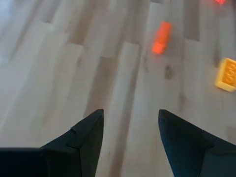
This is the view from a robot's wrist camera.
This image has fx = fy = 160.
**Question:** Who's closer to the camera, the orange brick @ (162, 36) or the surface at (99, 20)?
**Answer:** the orange brick @ (162, 36)

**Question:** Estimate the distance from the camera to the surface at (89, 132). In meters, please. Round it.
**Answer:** 0.07 m

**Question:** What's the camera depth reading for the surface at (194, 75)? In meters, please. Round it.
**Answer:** 0.34 m

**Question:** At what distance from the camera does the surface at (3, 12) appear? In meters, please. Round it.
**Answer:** 0.39 m

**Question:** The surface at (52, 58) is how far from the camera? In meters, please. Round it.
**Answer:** 0.34 m

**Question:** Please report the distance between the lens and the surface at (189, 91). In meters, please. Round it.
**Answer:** 0.33 m

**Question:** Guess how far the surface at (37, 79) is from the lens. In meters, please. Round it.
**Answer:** 0.32 m

